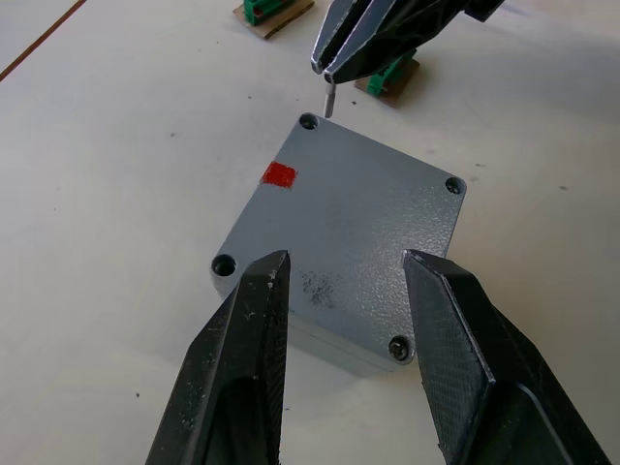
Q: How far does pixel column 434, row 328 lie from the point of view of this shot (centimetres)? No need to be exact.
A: approx. 8 centimetres
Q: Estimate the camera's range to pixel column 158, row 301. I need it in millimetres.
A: approx. 170 millimetres
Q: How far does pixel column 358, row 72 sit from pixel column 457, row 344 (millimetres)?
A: approx. 114 millimetres
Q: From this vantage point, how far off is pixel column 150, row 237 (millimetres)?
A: approx. 182 millimetres
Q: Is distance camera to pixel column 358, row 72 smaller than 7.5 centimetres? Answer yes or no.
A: no
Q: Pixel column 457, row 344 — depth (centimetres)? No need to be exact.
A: approx. 7 centimetres
